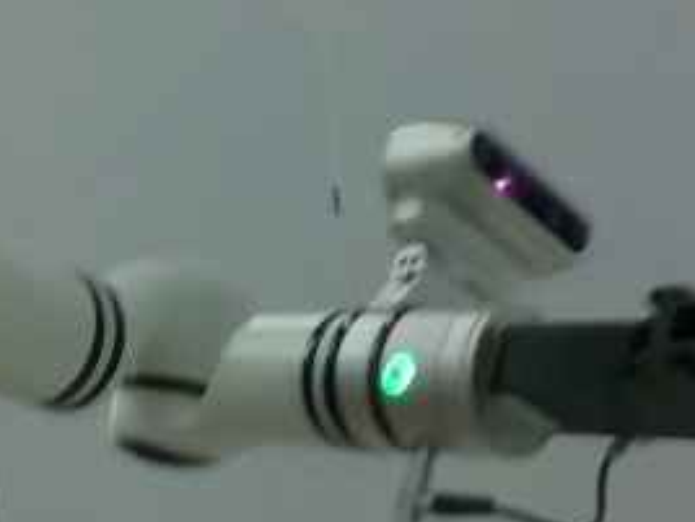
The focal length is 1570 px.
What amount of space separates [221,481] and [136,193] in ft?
0.967

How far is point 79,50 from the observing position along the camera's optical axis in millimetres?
1514

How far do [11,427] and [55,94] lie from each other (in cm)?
32.9

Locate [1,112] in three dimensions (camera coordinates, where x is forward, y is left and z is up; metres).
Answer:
(1.517, 0.337, 0.144)

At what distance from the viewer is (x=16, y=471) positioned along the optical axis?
1.527m

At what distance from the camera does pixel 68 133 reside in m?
1.517

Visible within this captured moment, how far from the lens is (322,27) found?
1511 mm

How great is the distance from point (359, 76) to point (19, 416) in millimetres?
469

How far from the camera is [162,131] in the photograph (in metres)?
1.518

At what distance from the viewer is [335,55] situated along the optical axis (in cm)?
151.2

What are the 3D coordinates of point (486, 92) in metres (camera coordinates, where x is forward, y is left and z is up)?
(1.510, -0.131, 0.159)

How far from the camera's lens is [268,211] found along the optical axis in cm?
152.0

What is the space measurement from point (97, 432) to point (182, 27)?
40.3 cm

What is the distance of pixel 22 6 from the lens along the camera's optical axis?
151.3cm

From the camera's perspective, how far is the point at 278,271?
1.522 m

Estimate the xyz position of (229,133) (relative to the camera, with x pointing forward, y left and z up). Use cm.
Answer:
(151.7, 11.4, 12.3)
